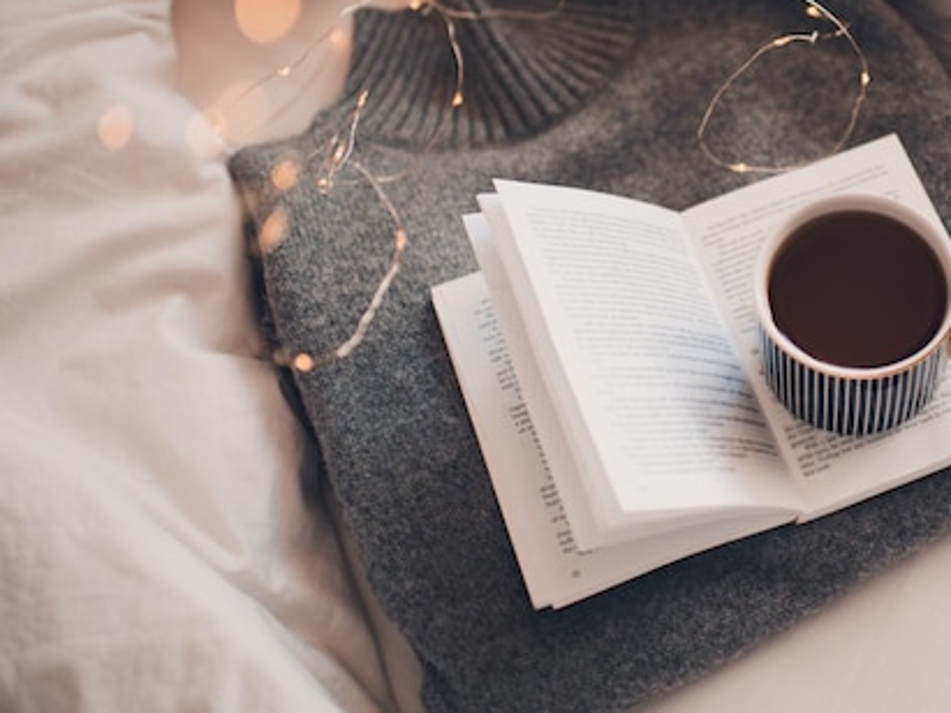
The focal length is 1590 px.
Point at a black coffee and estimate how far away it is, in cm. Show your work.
Pixel: (857, 290)
Opposite edges: (769, 276), (945, 302)
Span in pixels = √((945 − 769)² + (302 − 276)²) = 178 px
True span ≈ 7.3 cm
Distance from the camera = focal length × true span ÷ span in pixels = 1590 × 7.3 ÷ 178 = 65.2 cm
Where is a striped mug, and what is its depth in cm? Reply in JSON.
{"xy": [866, 313], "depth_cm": 65.2}
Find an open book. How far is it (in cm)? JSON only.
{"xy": [669, 378], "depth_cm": 65.7}
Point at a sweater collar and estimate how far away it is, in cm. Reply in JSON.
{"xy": [496, 52], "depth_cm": 78.4}
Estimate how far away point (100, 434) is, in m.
0.650
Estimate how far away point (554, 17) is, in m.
0.807
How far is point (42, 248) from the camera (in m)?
0.674
